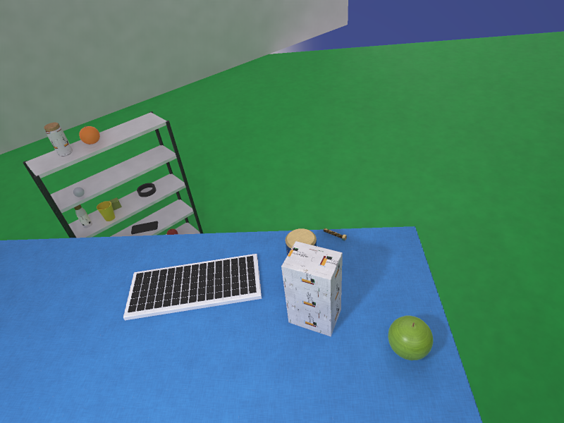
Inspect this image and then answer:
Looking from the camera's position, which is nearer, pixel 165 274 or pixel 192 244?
pixel 165 274

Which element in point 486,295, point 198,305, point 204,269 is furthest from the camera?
point 486,295

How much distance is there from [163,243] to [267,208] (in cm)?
142.8

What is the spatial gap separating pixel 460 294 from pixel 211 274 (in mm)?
1376

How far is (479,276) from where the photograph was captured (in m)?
1.83

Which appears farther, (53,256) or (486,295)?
(486,295)

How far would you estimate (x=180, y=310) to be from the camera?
0.81m

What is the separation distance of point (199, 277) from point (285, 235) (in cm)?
24.6

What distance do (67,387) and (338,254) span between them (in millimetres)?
571

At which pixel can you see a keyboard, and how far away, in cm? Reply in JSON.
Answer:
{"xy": [193, 286], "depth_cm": 84.4}

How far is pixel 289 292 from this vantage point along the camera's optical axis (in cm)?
69.8

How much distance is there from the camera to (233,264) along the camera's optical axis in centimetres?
88.5

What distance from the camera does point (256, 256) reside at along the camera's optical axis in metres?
0.90

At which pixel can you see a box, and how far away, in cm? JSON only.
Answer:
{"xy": [313, 287], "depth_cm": 65.8}

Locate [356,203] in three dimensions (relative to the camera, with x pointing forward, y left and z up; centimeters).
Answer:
(235.6, -47.3, 5.2)

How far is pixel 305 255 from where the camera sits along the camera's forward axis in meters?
0.67

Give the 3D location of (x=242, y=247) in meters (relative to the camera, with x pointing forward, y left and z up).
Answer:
(0.951, 0.100, -0.093)

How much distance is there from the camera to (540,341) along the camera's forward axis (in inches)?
61.14

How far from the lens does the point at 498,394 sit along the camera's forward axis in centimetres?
140.8
